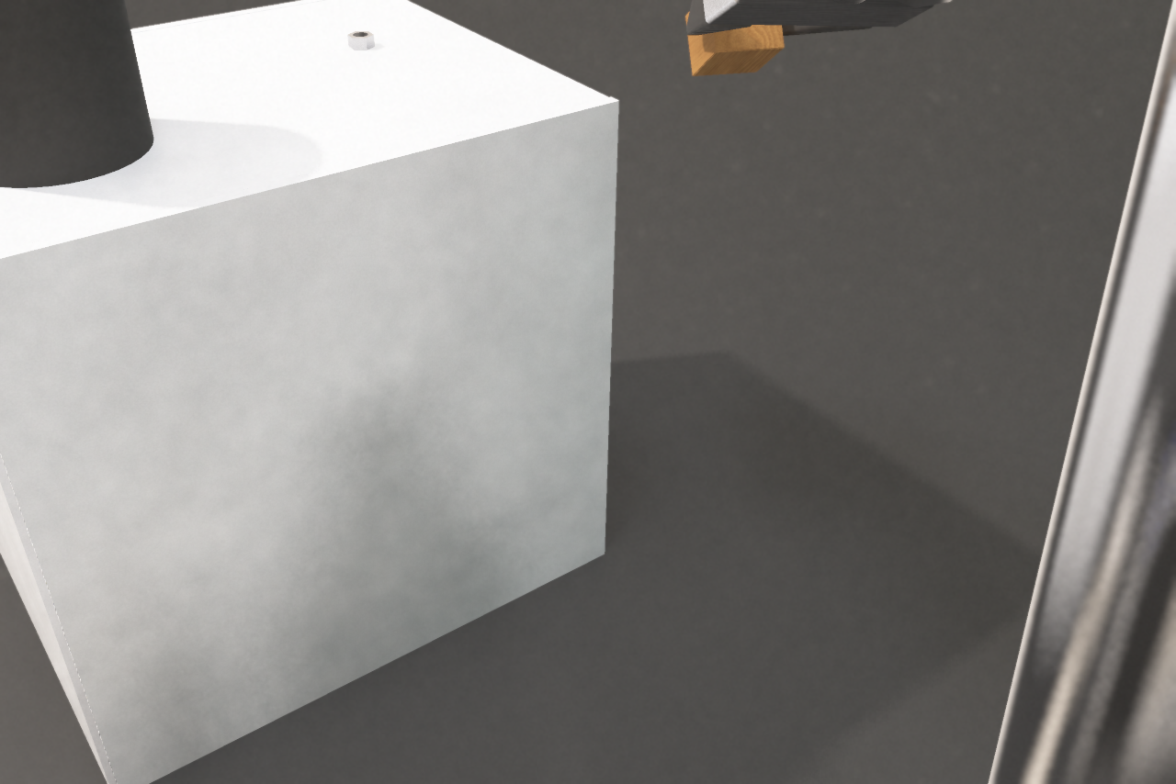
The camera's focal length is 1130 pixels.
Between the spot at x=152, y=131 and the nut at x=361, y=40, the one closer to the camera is the spot at x=152, y=131.
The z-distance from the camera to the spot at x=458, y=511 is 25.3 inches.
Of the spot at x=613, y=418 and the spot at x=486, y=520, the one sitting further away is the spot at x=613, y=418.
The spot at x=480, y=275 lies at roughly 22.5 inches from the camera.
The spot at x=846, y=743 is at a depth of 24.6 inches.
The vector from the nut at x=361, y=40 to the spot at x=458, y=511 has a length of 10.6 inches.
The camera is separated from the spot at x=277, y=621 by 23.5 inches.
